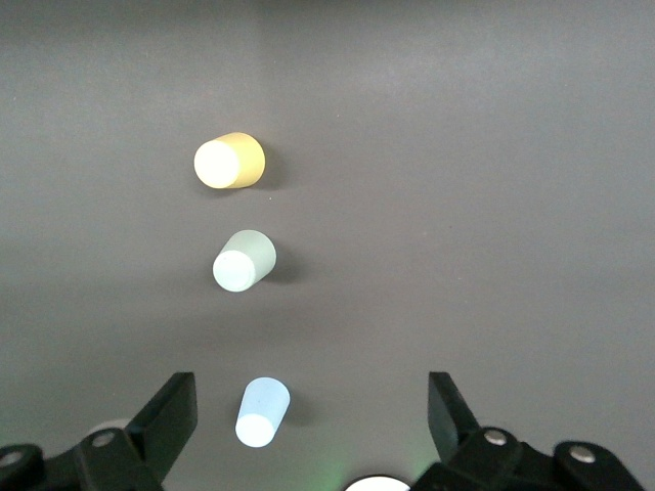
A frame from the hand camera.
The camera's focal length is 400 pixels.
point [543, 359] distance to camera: 24.0 in
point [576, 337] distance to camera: 23.5 in
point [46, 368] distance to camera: 26.1 in
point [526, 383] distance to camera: 24.5 in
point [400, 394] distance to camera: 25.2 in
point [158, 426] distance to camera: 4.7 in
